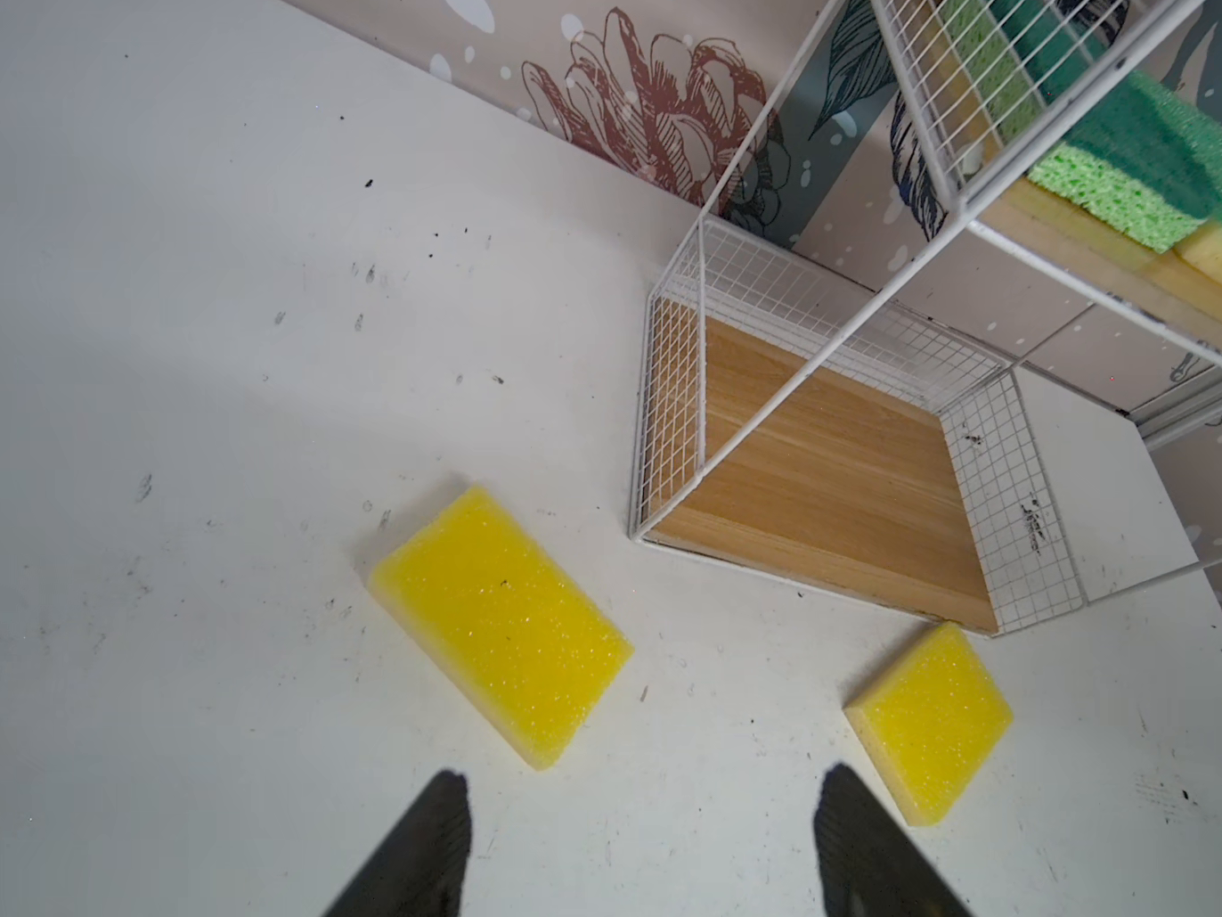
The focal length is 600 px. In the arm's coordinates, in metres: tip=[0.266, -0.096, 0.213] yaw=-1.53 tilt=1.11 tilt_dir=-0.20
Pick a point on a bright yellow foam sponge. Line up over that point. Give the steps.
Bright yellow foam sponge: pixel (492, 609)
Going straight down, the gripper lands at: (418, 853)
Gap right in the image ≈ 0.013 m
Gap up in the image ≈ 0.092 m
Image right, in the arm's axes = (cos(yaw), sin(yaw)) = (cos(-1.53), sin(-1.53)) = (0.041, -0.999)
Image up, in the arm's axes = (-sin(yaw), cos(yaw)) = (0.999, 0.041)
Move = gap right × image right + gap up × image up = 0.013 × (0.041, -0.999) + 0.092 × (0.999, 0.041) = (0.092, -0.009) m
Target = tip + move = (0.266, -0.096) + (0.092, -0.009) = (0.358, -0.105) m
Distance to move = √(0.092² + (-0.009)²) = 0.092 m
Lined up before the move (within 0.02 m)? 0.092 ≥ 0.02, so no
